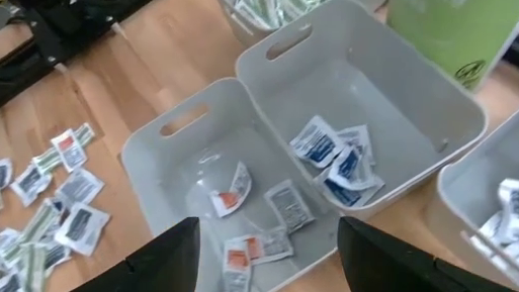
Operator: How wide must the gripper open to fit around the small white packet at (x=282, y=196), in cm? Number only.
Robot: 3.1
Operator: Tell me the distance from the viewpoint to the small white packet at (x=282, y=196). Measure in cm. Number only.
Robot: 33.5
